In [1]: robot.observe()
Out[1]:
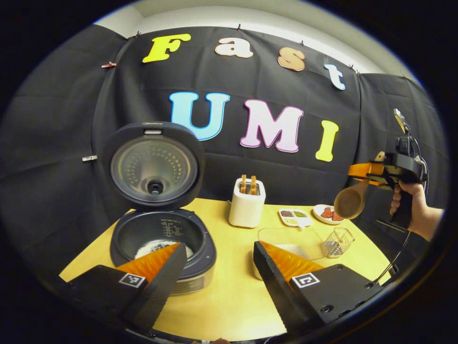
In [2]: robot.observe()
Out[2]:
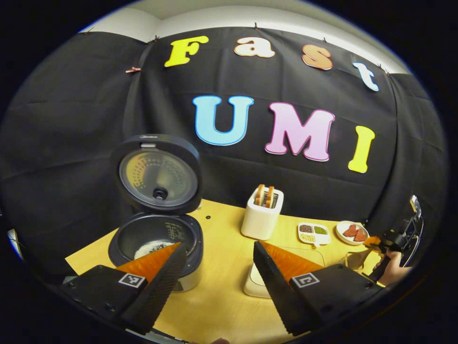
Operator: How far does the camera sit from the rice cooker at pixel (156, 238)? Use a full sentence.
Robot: The distance from the camera to the rice cooker at pixel (156, 238) is 0.40m.
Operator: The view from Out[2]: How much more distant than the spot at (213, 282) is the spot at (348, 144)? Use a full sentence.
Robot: Along the viewing axis, the spot at (348, 144) lies beyond the spot at (213, 282) by 0.34m.
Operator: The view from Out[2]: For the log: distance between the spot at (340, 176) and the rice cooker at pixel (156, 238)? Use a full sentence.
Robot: The distance separating the spot at (340, 176) and the rice cooker at pixel (156, 238) is roughly 0.95m.
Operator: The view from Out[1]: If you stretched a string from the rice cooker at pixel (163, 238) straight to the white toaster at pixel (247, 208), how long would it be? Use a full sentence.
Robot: The distance of the rice cooker at pixel (163, 238) from the white toaster at pixel (247, 208) is about 0.31m.
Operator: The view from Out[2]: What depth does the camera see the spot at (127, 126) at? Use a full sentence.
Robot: The spot at (127, 126) lies at roughly 0.82m from the camera.
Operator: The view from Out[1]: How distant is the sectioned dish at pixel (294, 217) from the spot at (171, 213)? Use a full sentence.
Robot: Taking depth into account, the spot at (171, 213) and the sectioned dish at pixel (294, 217) are 0.56m apart.
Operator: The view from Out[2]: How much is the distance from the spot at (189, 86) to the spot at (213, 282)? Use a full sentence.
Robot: The spot at (189, 86) and the spot at (213, 282) sit about 1.03m from each other.
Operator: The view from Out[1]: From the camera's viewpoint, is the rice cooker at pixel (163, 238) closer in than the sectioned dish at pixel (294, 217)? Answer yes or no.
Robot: Yes.
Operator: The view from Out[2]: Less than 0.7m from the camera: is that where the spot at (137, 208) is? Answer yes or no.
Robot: Yes.
